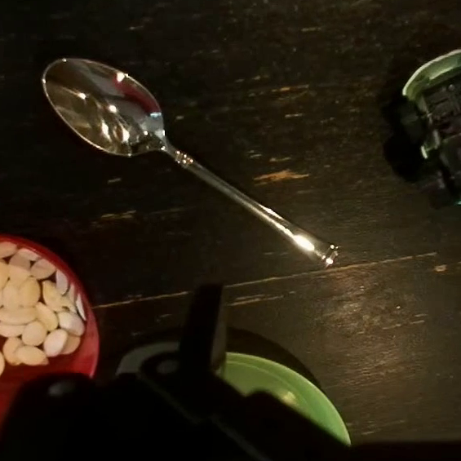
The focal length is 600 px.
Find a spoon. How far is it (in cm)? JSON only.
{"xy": [103, 104], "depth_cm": 31.9}
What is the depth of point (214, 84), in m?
0.338
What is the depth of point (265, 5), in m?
0.331
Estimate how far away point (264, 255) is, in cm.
36.8
